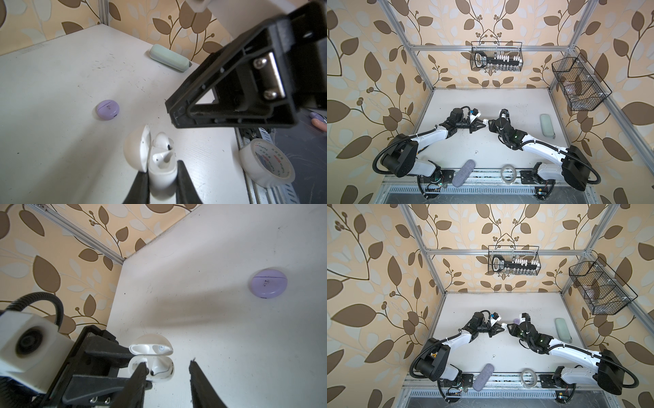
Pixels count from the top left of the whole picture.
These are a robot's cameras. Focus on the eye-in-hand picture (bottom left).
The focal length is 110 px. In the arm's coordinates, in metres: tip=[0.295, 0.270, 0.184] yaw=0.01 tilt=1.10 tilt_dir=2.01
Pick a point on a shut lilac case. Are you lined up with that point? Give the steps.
Shut lilac case: at (268, 283)
Where the gripper would land if it went straight down: (226, 366)
Error right in the image ≈ 0.101 m
Error up in the image ≈ 0.116 m
Image right, in the arm's axes = (cos(yaw), sin(yaw)) = (cos(0.01), sin(0.01)) = (1.000, 0.010)
Image up, in the arm's axes = (-sin(yaw), cos(yaw)) = (-0.010, 1.000)
Move = error right × image right + error up × image up = 0.101 × (1.000, 0.010) + 0.116 × (-0.010, 1.000) = (0.100, 0.117) m
Goal = tip + move = (0.295, 0.270) + (0.100, 0.117) = (0.395, 0.387) m
Length of the move = √(0.100² + 0.117²) = 0.154 m
Lined up (within 0.02 m)? 0.154 ≥ 0.02, so no
